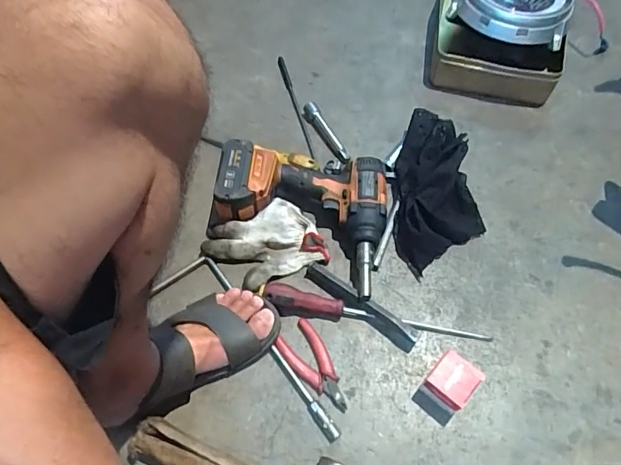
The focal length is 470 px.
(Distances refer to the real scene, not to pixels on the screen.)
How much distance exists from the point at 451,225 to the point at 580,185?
0.24 m

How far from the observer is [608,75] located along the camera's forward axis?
85.3 cm

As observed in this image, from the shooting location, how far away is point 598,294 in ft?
2.13

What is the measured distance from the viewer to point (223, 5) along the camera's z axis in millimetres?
933

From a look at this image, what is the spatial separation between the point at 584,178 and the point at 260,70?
58.5cm

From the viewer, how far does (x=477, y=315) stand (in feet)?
2.08

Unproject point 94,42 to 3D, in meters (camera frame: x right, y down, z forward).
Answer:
(-0.106, -0.093, 0.235)

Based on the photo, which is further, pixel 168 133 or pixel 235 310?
pixel 235 310

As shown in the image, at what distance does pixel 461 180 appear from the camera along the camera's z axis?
2.295 feet

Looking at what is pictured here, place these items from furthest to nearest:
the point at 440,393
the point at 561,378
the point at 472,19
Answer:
the point at 472,19
the point at 561,378
the point at 440,393

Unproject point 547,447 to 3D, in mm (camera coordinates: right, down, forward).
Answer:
(284, 259, 552)

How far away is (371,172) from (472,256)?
19.1cm

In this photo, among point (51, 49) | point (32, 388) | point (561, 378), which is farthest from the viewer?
point (561, 378)

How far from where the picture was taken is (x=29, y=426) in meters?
0.28

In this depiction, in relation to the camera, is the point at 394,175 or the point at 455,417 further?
the point at 394,175

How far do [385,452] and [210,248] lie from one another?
0.35m

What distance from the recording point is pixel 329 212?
693 millimetres

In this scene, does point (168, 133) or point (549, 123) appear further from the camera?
point (549, 123)

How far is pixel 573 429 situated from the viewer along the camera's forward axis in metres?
0.56

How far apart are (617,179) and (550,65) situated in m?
0.23

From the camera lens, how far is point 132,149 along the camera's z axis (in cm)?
27.4

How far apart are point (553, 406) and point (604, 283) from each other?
201mm

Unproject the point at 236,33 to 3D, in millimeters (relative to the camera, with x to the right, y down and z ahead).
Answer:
(-140, -376, 907)
